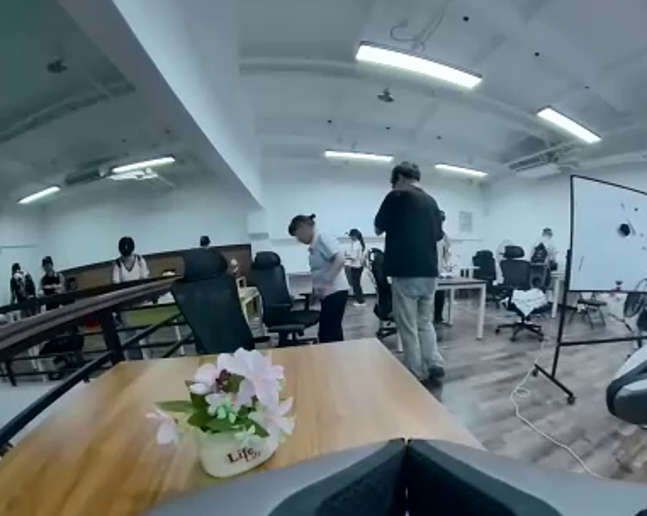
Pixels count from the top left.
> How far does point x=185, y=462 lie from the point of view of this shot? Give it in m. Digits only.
0.35
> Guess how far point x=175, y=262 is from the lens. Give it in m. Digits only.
5.36
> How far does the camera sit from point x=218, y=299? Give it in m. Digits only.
1.51
